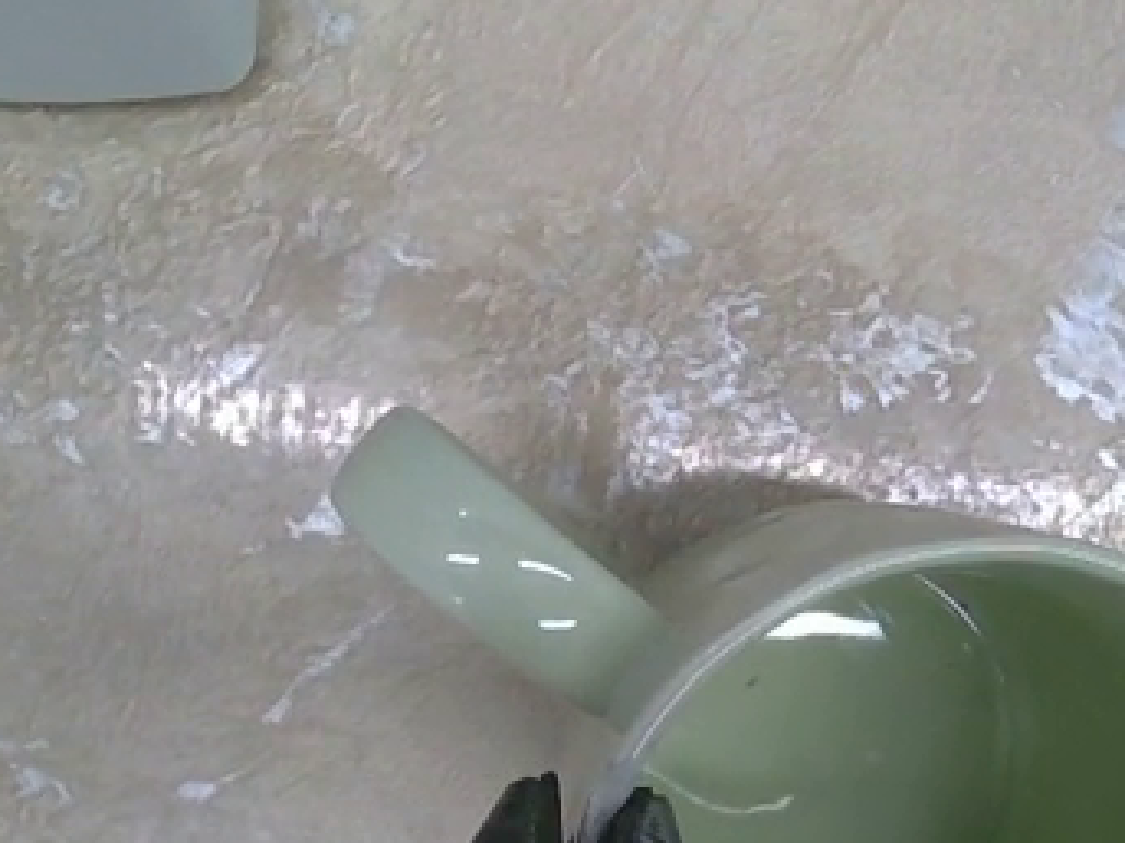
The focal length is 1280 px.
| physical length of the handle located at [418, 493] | 4 cm |
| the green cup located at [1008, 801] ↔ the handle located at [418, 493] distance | 12 cm |
